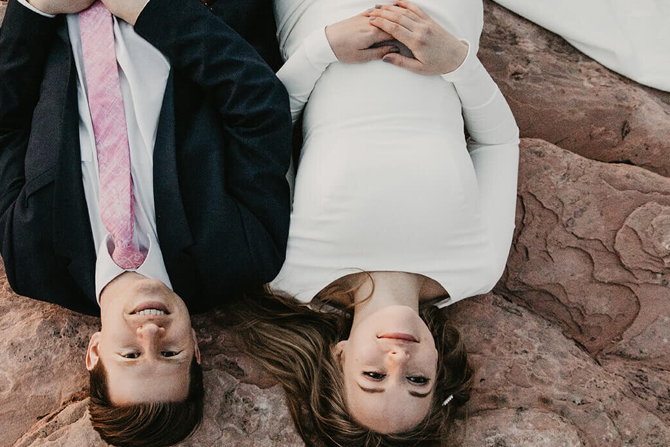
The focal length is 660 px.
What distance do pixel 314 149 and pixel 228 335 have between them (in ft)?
2.60

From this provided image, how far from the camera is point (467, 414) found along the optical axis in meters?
2.47

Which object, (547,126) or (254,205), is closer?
(254,205)

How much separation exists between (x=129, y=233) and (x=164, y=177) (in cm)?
23

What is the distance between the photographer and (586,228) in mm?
2737

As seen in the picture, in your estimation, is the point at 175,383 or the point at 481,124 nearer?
the point at 175,383

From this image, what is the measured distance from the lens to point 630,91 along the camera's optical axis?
2.99 metres

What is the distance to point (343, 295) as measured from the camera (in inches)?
95.8

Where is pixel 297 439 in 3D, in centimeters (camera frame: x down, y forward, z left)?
(77, 232, 13)

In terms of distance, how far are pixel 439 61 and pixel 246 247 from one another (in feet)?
2.98

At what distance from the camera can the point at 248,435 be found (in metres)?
2.30

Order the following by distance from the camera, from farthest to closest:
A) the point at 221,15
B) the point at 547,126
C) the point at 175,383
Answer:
1. the point at 547,126
2. the point at 221,15
3. the point at 175,383

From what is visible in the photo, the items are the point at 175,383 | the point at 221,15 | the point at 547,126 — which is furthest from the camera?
the point at 547,126

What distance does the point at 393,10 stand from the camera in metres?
2.34

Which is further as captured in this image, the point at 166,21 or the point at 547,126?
the point at 547,126

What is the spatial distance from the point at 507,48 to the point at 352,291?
1384mm

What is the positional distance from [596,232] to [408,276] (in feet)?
2.88

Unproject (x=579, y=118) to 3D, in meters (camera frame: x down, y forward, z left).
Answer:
(-0.44, 2.98, -1.04)

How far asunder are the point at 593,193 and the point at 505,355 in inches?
29.7

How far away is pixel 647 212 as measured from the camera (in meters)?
2.71

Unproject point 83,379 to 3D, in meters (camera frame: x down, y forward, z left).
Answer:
(0.59, 2.39, 0.95)

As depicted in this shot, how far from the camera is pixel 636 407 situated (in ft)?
8.22

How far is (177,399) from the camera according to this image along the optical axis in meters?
2.08
